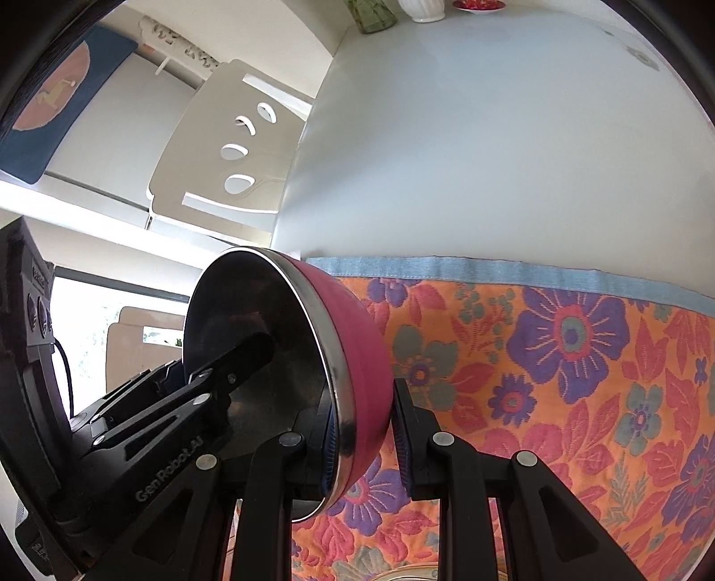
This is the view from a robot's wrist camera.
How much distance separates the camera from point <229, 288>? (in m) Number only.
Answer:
0.147
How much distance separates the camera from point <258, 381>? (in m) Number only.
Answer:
0.173
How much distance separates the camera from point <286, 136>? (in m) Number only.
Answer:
0.387
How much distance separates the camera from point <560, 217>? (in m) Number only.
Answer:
0.169
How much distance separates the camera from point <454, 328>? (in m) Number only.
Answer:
0.203
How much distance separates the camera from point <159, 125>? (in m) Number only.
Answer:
0.519
